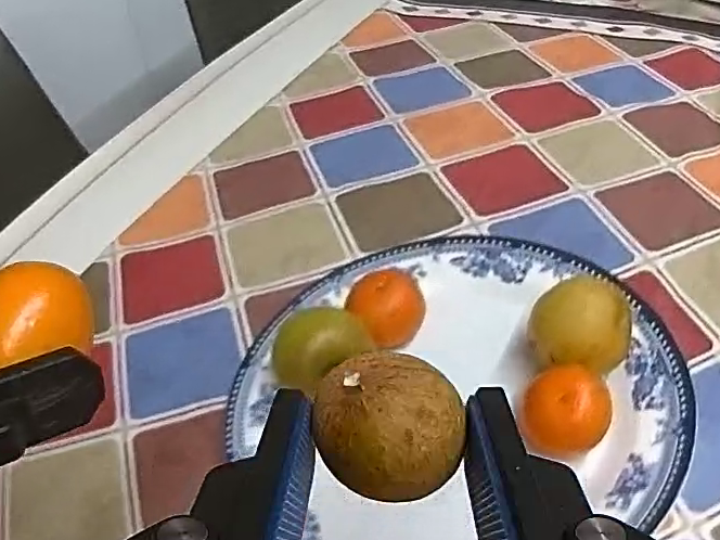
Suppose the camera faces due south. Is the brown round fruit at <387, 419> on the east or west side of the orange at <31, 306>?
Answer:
west
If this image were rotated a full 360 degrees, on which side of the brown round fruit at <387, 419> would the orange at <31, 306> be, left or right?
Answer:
left
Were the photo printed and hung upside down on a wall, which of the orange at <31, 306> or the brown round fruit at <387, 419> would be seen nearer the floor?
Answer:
the orange
